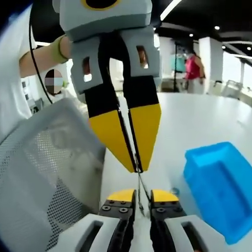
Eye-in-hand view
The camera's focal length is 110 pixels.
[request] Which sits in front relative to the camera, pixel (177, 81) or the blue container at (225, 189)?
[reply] the blue container at (225, 189)
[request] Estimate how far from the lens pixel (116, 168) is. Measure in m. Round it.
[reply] 0.22 meters
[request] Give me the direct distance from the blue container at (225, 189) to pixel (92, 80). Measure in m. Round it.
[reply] 0.26 meters
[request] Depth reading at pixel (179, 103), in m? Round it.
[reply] 0.53 meters
